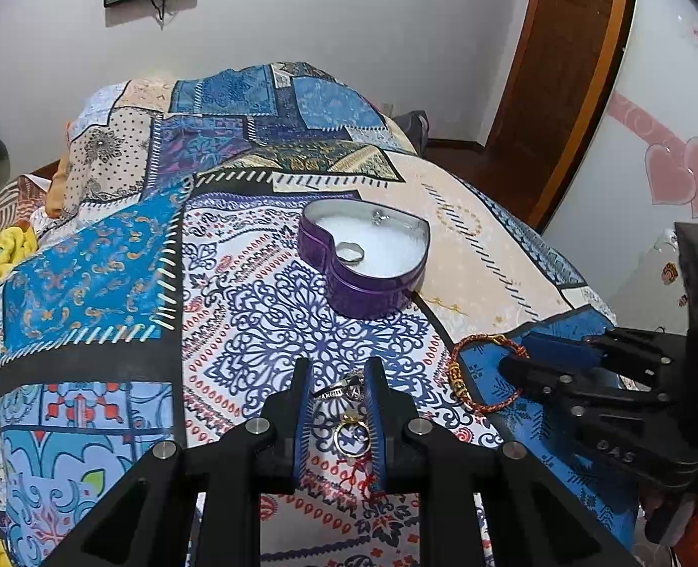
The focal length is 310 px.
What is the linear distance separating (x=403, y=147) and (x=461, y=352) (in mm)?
580

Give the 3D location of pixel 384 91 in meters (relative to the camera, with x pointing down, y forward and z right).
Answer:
(-1.073, 1.484, 0.207)

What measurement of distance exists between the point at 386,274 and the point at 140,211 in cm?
24.3

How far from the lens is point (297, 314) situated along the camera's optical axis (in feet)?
0.619

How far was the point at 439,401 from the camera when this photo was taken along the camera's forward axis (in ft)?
0.515

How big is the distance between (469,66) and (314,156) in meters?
1.860

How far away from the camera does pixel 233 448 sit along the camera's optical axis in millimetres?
65

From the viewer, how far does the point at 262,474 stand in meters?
0.062

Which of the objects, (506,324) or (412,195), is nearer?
(506,324)

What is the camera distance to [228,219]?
0.803 feet

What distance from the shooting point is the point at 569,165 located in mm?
871

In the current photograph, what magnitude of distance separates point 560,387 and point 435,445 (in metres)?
0.094

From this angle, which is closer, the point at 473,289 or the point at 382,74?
the point at 473,289

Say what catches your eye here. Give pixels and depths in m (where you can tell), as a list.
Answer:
- gold ring [351,438]
- silver ring [340,388]
- purple heart-shaped tin [364,267]
- wooden door [565,81]: 1.134 m

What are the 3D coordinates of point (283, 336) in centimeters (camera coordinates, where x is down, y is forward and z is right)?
(3.0, 17.4, -3.8)

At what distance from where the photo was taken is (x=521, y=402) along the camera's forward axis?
147mm

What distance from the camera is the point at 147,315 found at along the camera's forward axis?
17.2 centimetres

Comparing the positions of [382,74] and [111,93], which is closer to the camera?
[111,93]
